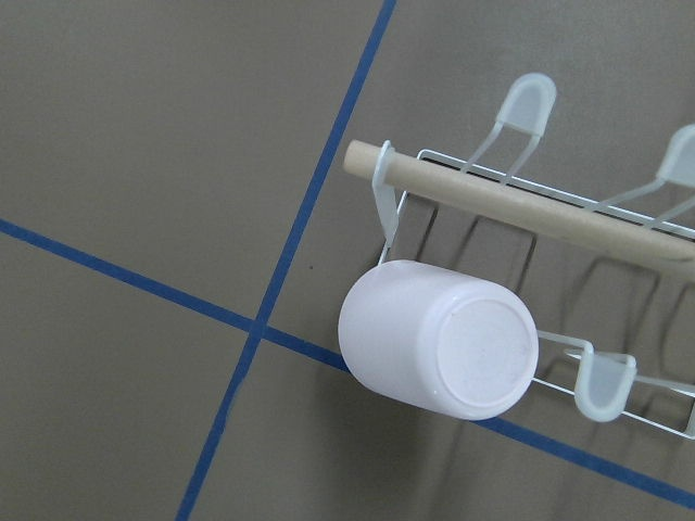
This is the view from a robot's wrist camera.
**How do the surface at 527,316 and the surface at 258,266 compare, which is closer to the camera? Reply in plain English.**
The surface at 527,316 is nearer.

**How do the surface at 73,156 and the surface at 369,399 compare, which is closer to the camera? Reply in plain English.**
The surface at 369,399 is nearer.

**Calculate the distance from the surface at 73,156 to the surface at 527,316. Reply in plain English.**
It comes to 37.7cm.

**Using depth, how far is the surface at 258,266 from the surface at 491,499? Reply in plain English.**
Estimated: 23.0cm.

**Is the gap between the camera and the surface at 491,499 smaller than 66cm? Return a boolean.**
true

